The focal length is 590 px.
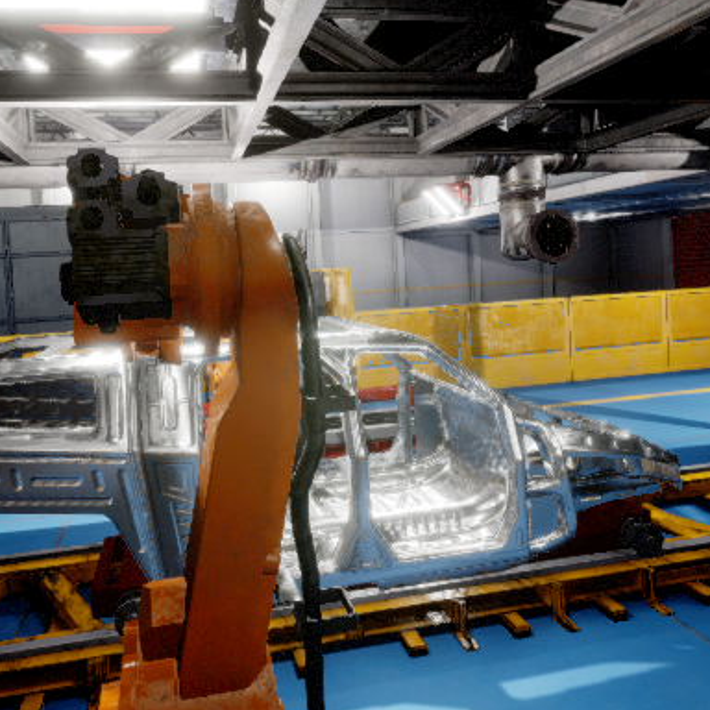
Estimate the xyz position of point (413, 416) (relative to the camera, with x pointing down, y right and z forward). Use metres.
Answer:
(0.51, 0.48, 5.43)

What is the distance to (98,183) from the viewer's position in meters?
1.39

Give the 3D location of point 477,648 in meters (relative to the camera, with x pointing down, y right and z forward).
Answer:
(1.66, 0.67, 3.76)

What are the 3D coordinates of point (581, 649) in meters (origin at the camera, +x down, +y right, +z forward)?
(1.63, 1.25, 3.77)

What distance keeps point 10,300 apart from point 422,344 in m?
16.0

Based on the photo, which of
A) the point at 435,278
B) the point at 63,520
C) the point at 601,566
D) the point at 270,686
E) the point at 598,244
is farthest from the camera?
the point at 598,244

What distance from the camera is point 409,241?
1155 inches

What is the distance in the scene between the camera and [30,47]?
3.33 metres

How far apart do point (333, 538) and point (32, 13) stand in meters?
3.82

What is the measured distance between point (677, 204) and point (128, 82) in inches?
928

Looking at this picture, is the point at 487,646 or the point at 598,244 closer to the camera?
the point at 487,646

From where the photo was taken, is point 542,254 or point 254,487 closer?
point 254,487

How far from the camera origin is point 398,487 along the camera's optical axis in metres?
5.30

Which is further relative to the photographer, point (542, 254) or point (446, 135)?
point (542, 254)

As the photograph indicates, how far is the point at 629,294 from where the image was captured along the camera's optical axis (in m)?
11.4

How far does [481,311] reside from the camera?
34.9 ft

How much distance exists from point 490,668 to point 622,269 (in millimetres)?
32234

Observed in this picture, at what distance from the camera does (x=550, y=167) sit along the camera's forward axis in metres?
6.98

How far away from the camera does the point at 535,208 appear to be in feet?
22.5

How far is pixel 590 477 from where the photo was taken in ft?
14.2

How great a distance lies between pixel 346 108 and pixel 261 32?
72.1 ft

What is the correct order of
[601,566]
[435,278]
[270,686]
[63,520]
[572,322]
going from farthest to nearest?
[435,278] → [572,322] → [63,520] → [601,566] → [270,686]

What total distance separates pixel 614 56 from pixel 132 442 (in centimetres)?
352
